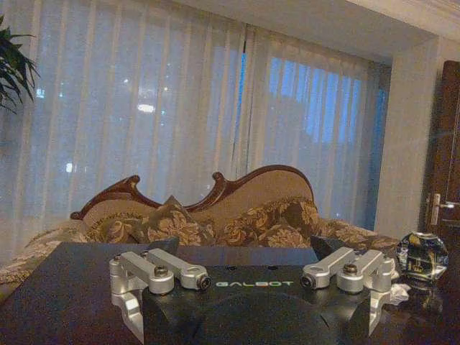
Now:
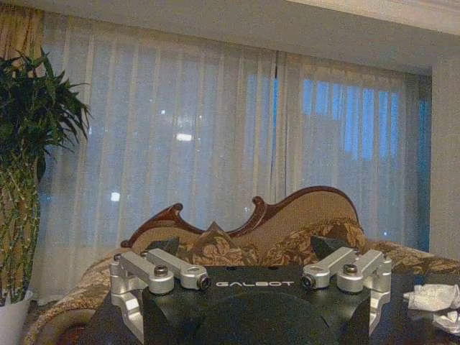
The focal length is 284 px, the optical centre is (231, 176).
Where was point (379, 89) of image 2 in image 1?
[343, 74]
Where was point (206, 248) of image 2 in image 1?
[162, 222]
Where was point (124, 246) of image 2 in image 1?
[74, 217]
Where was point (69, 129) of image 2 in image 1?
[10, 87]
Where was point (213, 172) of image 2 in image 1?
[174, 145]
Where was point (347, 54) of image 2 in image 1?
[316, 34]
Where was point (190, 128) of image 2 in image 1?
[151, 98]
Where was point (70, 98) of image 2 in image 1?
[11, 51]
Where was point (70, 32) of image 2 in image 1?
out of view
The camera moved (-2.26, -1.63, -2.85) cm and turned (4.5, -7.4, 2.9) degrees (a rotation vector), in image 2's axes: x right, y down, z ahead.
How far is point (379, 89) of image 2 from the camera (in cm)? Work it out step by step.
Same point in image 1: (343, 74)
Lens distortion: small
Corrected for the turn = (343, 74) rotated by (-4.5, 7.4, -2.9) degrees = (379, 87)
Disparity in y = 87 − 89 = -2 px, too small to triangulate
Depth ≈ 305.2 cm
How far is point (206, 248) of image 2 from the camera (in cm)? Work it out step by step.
Same point in image 1: (162, 222)
Lens distortion: small
Corrected for the turn = (162, 222) rotated by (-4.5, 7.4, -2.9) degrees = (202, 246)
Disparity in x = 202 − 206 = -4 px, too small to triangulate
Depth ≈ 161.5 cm
